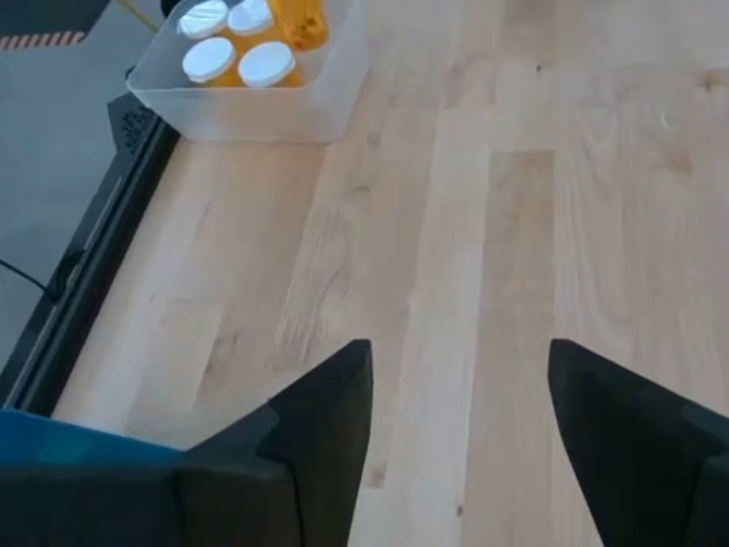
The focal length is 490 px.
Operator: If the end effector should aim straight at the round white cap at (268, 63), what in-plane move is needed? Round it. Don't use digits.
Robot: left: thirteen centimetres and up: eight centimetres
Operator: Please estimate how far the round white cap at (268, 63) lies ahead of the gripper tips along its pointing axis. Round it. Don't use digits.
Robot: thirty-two centimetres
